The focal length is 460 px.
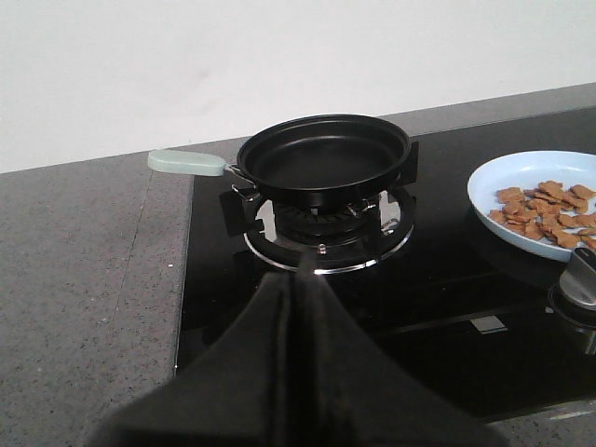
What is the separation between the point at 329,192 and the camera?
367 millimetres

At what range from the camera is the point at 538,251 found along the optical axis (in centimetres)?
39.1

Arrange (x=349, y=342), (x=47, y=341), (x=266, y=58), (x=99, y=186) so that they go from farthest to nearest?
(x=266, y=58)
(x=99, y=186)
(x=47, y=341)
(x=349, y=342)

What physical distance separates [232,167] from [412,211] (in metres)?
0.188

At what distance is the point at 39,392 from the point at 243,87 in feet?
1.538

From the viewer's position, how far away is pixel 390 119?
28.05 inches

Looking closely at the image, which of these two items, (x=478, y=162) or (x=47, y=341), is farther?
(x=478, y=162)

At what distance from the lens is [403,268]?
0.410 m

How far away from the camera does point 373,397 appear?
6.5cm

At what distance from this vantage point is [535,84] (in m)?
0.748

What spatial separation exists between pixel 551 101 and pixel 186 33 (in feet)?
1.809

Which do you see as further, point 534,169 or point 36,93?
point 36,93

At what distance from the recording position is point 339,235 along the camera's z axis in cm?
42.8

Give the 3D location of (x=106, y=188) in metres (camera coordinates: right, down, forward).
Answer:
(-0.254, -0.019, 0.606)

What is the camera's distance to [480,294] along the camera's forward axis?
0.374 metres

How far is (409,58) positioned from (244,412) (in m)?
0.698

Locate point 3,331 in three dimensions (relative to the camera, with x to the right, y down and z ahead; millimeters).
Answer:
(-256, 111, 398)

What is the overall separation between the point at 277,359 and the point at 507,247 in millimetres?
394

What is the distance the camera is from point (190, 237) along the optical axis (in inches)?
19.15

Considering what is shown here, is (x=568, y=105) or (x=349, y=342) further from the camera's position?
(x=568, y=105)

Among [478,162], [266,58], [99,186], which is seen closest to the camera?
[478,162]

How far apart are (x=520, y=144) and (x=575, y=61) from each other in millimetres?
265

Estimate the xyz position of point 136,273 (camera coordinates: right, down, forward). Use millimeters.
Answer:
(-159, 69, 448)
